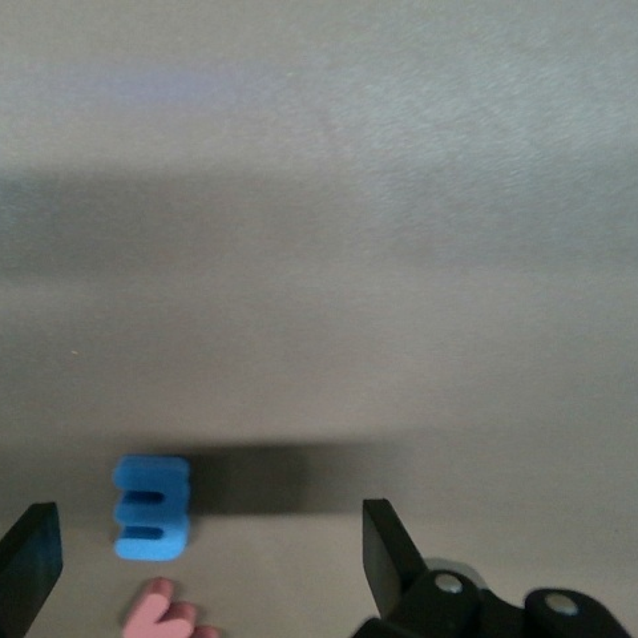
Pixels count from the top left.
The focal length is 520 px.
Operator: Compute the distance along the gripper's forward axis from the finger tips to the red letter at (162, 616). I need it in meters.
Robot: 0.016 m ahead.
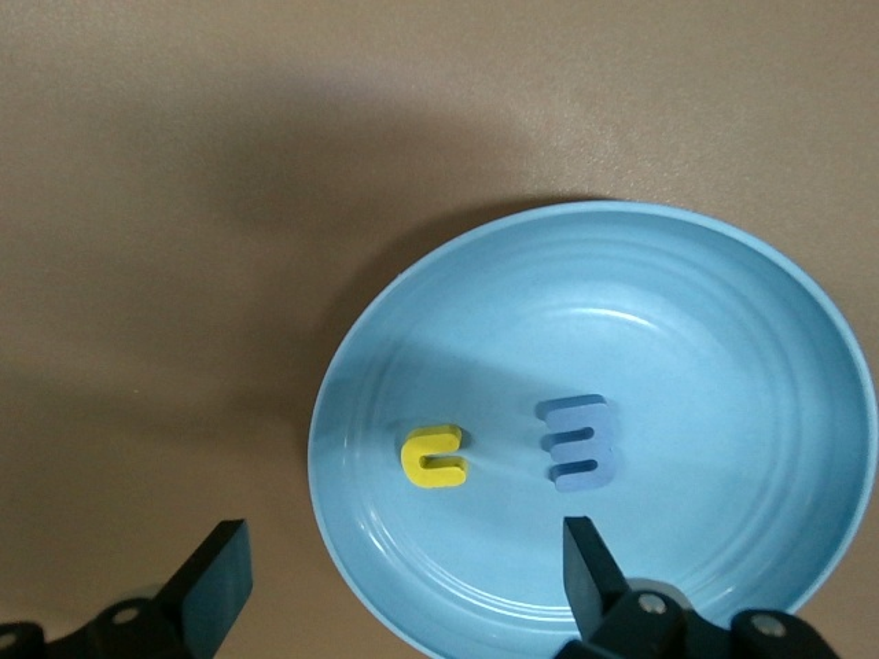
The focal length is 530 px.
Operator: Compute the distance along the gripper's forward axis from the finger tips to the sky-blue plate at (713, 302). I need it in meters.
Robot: 0.026 m ahead.
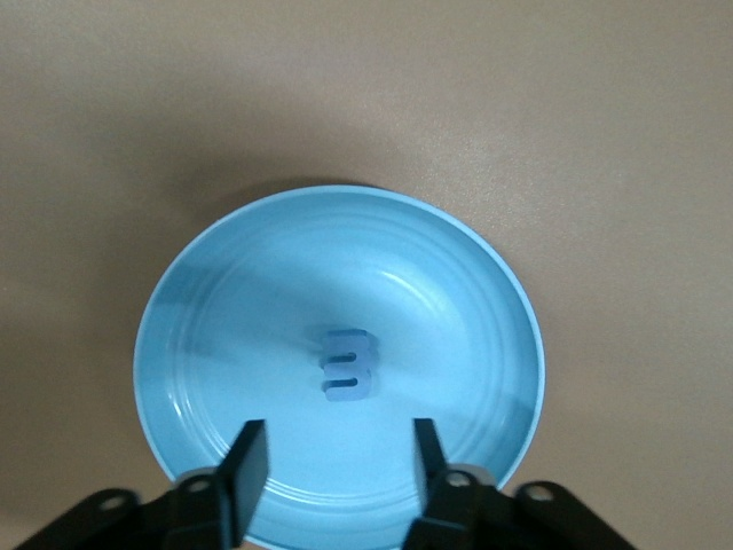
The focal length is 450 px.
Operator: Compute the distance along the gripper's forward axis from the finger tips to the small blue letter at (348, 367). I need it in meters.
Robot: 0.062 m ahead.
